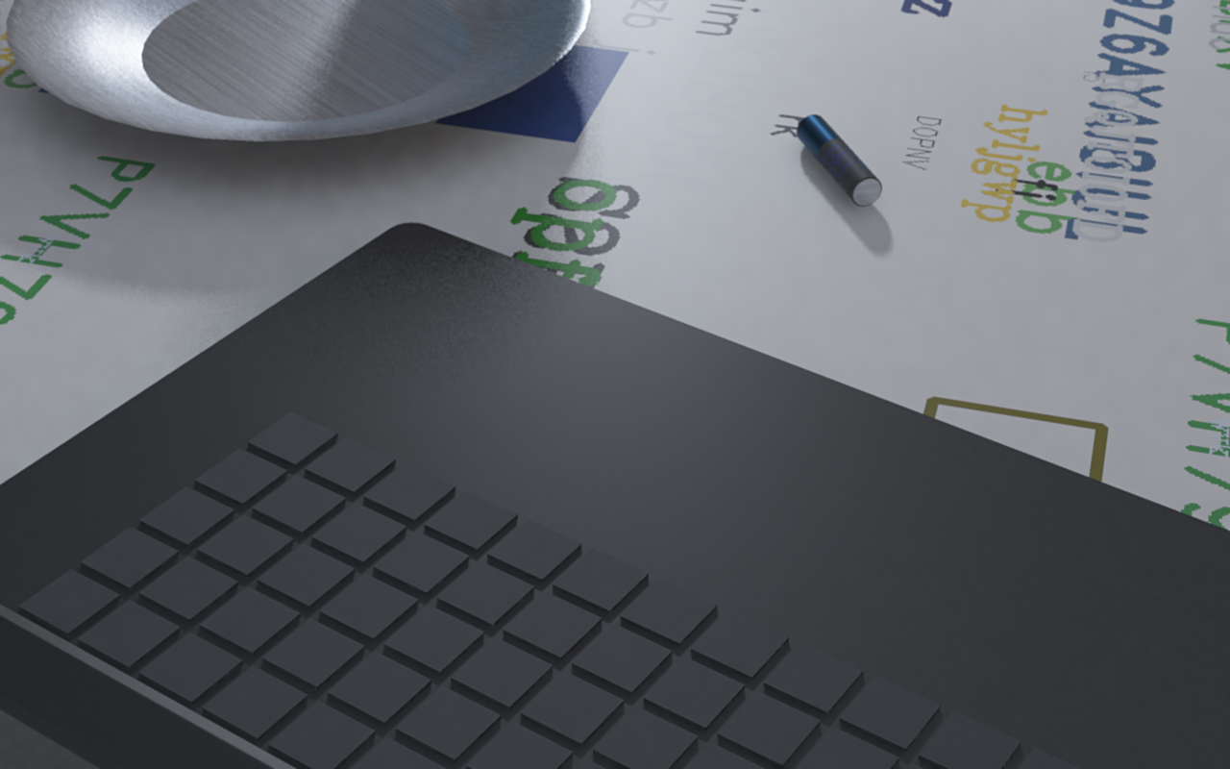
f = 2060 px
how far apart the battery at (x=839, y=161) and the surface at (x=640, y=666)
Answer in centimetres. 24.4 cm
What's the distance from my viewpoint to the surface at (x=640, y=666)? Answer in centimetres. 45.5 cm
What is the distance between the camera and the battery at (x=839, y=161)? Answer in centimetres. 65.0 cm
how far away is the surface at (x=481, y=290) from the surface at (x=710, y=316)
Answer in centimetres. 6.6 cm
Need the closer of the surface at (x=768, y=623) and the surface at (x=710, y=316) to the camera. the surface at (x=768, y=623)
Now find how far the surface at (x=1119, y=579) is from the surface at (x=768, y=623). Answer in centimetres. 8.5 cm
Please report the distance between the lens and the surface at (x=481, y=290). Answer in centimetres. 58.2 cm
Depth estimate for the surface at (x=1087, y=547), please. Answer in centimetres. 49.2 cm
